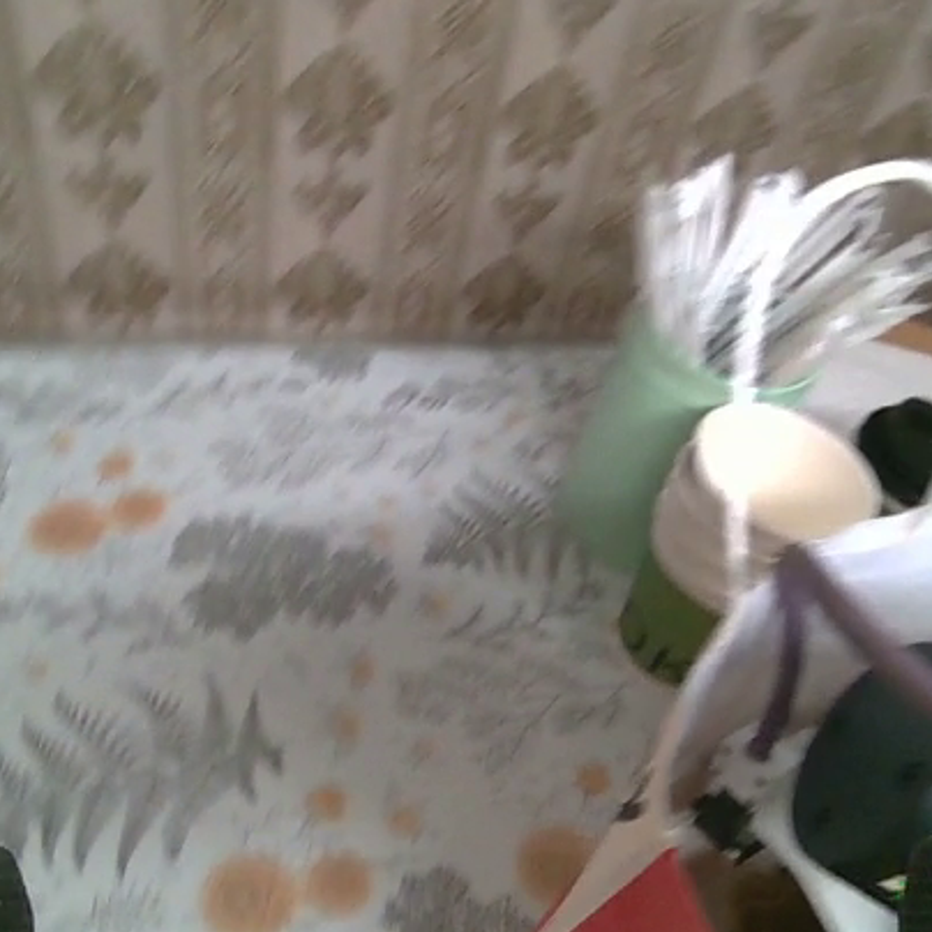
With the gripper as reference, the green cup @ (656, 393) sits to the right.
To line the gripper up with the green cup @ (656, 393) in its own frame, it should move 0.108 metres right and 0.059 metres down.
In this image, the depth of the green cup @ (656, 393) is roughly 0.475 metres.
